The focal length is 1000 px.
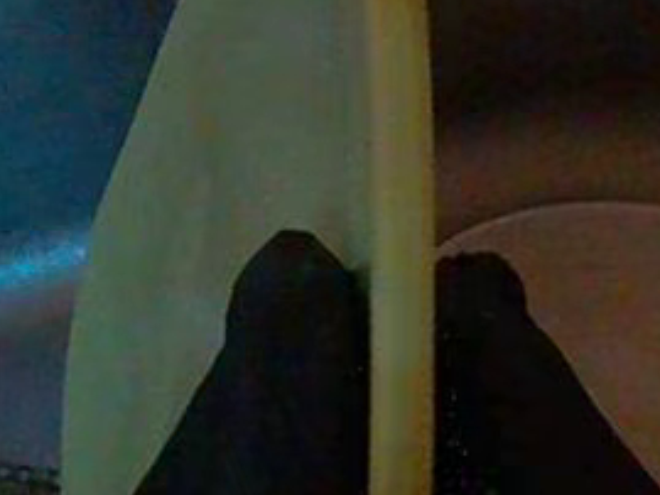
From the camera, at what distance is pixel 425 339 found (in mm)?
71

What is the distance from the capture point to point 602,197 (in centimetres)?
34.6

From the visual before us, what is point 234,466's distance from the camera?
6.3 cm

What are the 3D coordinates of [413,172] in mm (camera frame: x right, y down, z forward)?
(6, -6, 75)

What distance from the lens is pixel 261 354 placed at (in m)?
0.07

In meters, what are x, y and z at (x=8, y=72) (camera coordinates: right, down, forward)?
(-0.107, -0.058, 0.318)

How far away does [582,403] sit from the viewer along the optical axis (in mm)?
69

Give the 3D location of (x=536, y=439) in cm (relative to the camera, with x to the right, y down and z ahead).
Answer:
(1.3, 1.3, 6.5)

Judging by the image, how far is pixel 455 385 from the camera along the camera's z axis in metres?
0.07

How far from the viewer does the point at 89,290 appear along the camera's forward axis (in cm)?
25.3

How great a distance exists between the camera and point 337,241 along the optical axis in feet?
0.33

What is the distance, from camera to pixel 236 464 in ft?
0.21
